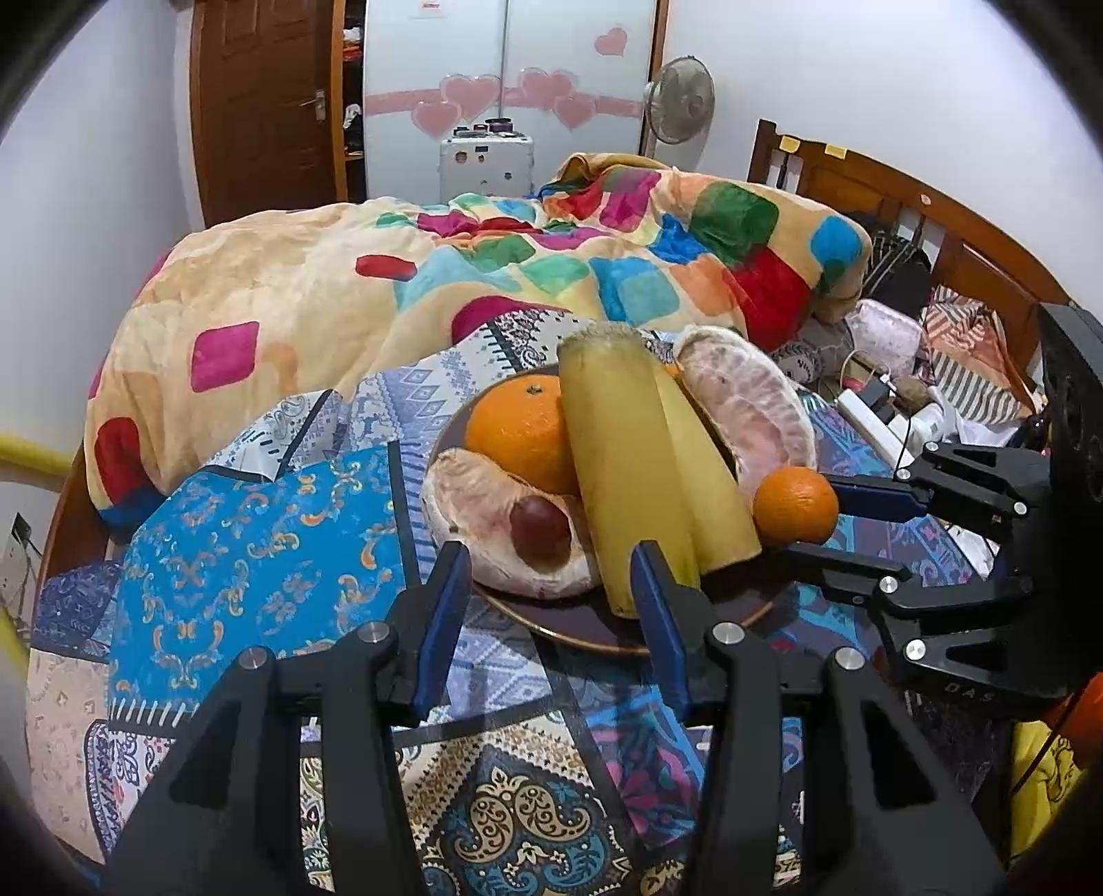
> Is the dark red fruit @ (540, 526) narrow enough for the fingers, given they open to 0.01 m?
No.
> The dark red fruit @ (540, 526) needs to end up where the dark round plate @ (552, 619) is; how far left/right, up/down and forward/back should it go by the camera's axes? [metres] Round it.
Right: 0.00 m, then down: 0.04 m, then forward: 0.00 m.
